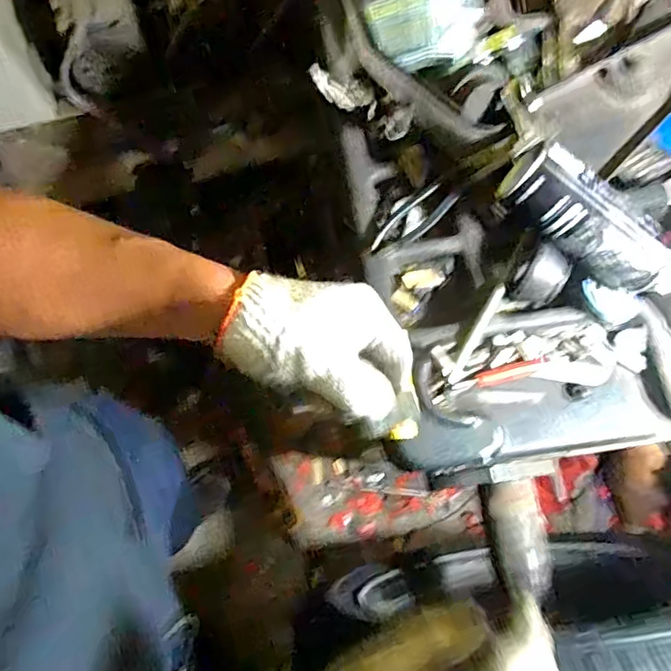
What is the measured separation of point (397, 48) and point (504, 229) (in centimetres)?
24.2

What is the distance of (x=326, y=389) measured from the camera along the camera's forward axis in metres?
0.32

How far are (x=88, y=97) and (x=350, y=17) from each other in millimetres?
570

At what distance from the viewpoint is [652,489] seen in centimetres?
119.5

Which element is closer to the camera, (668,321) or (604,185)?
(604,185)

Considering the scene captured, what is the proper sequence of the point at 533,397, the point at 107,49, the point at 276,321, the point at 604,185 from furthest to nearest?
the point at 107,49
the point at 533,397
the point at 604,185
the point at 276,321

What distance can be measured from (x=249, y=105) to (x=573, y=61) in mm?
649

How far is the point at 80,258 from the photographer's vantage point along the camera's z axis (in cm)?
32.7

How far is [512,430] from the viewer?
1.836 feet

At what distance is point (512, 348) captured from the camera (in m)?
0.56

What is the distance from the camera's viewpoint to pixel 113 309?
333 millimetres

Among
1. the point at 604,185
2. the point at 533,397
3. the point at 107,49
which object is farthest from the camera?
the point at 107,49

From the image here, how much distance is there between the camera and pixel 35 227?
12.63 inches

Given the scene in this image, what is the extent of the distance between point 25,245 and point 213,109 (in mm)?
869

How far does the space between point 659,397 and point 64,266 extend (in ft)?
1.78

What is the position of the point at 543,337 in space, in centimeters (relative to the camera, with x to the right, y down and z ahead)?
(21.1, 0.2, 57.0)

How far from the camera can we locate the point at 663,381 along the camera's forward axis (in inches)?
21.76

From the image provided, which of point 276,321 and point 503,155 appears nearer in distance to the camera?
point 276,321

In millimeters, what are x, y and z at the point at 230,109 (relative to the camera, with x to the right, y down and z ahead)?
(-210, -455, 1093)

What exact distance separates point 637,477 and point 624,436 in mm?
776

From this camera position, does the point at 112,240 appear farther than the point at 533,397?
No

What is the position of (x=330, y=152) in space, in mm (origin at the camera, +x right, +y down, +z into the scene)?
(-11, -391, 1167)

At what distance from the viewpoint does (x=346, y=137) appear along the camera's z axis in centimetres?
60.0
